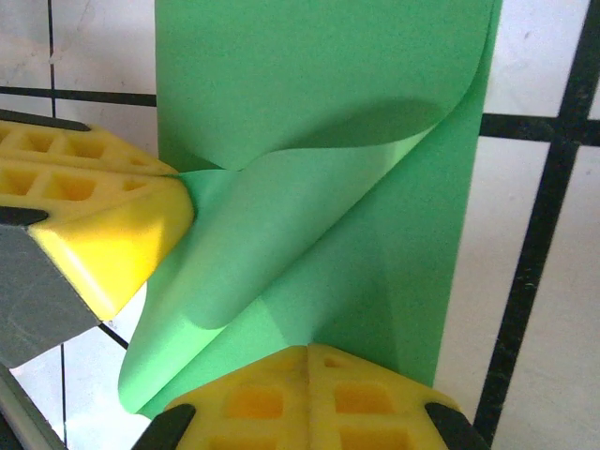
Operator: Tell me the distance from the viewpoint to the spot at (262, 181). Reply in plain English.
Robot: The range from the camera to the spot at (262, 181) is 8.3 centimeters.
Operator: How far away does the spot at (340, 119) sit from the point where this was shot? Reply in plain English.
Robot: Looking through the camera, the spot at (340, 119) is about 8.1 centimeters away.
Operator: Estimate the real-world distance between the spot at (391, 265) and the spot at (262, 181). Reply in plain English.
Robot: The Euclidean distance from the spot at (391, 265) to the spot at (262, 181) measures 3.3 centimeters.
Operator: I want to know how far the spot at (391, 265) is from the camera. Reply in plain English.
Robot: In this image, the depth of the spot at (391, 265) is roughly 7.8 centimeters.
